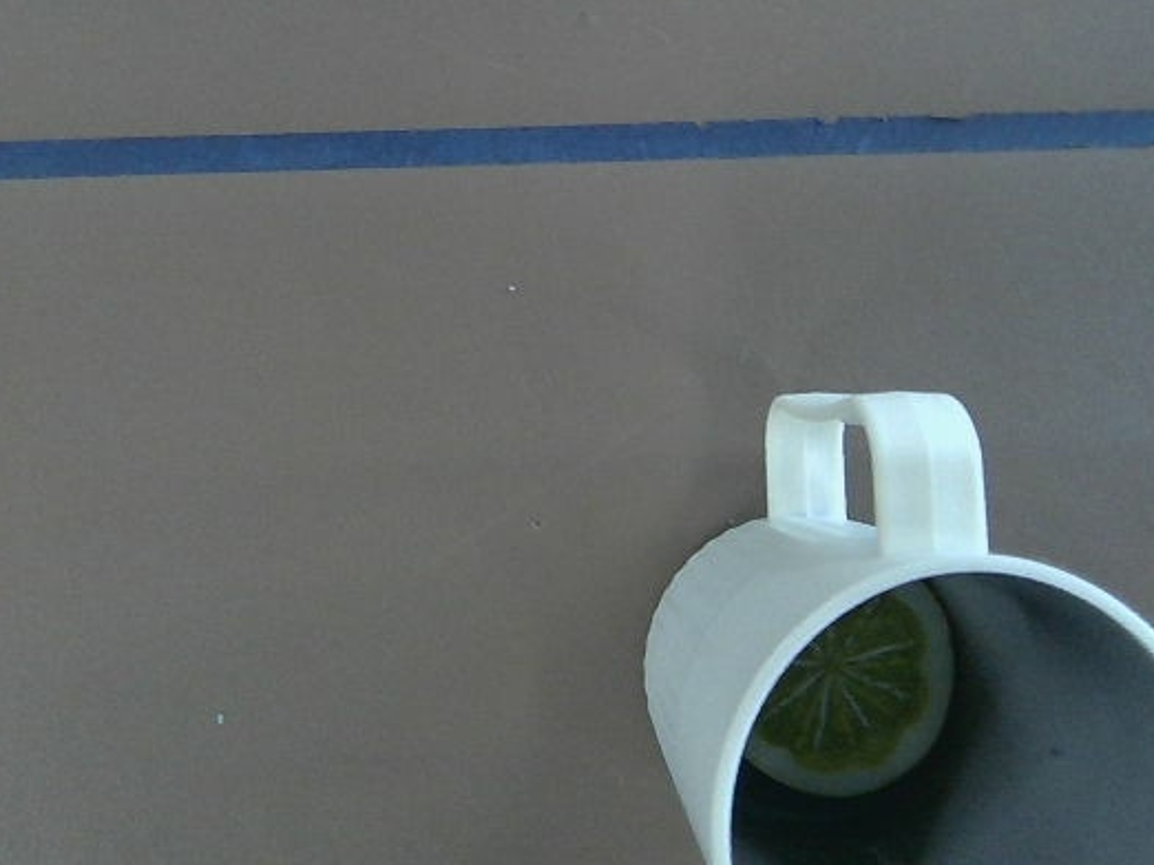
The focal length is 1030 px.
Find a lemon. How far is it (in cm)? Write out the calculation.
Location: (856, 709)
Edges: (791, 786), (942, 613)
Span in pixels = √((942 − 791)² + (786 − 613)²) = 230 px
Actual span ≈ 5.4 cm
Distance from the camera = focal length × actual span / span in pixels = 1030 × 5.4 / 230 = 24.2 cm
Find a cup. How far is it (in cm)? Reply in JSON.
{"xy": [1073, 753], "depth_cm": 20.3}
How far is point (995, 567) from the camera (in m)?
0.177
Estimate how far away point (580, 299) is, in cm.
26.4
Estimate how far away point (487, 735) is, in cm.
25.7
